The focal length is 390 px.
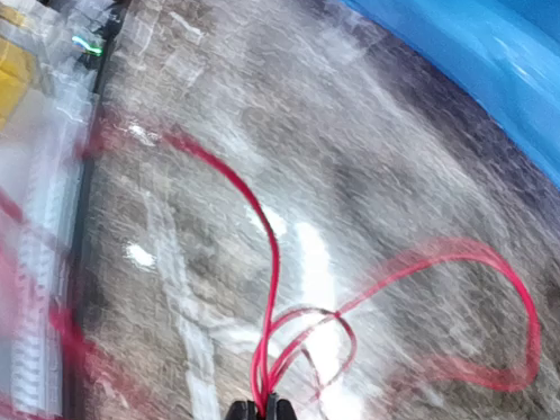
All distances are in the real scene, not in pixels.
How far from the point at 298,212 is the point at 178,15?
251mm

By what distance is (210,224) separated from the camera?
0.656 feet

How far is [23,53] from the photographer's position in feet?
1.969

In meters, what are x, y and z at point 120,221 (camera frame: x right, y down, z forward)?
(-0.110, 0.007, 0.251)

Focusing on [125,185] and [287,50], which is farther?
[125,185]

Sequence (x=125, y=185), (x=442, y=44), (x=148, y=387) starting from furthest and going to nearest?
1. (x=125, y=185)
2. (x=148, y=387)
3. (x=442, y=44)

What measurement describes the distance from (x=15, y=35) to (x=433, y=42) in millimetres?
848

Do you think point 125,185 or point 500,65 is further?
point 125,185

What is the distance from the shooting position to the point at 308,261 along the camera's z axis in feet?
0.529

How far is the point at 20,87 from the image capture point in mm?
581

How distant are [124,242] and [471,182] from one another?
20.7cm

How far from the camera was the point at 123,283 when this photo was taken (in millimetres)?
228

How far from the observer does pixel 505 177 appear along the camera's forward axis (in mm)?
126

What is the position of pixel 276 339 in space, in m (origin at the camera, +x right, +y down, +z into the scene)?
(-0.001, 0.054, 0.157)

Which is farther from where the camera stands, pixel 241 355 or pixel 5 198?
pixel 5 198

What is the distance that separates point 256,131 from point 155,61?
16.2cm

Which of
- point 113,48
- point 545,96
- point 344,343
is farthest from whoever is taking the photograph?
point 113,48

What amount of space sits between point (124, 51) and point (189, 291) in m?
0.289

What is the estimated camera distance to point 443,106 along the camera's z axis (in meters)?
0.149

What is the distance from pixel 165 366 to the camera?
0.609 ft

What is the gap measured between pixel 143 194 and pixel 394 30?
183 mm

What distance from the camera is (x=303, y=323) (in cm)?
15.3

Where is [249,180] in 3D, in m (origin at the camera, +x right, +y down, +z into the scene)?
(-0.016, -0.015, 0.196)
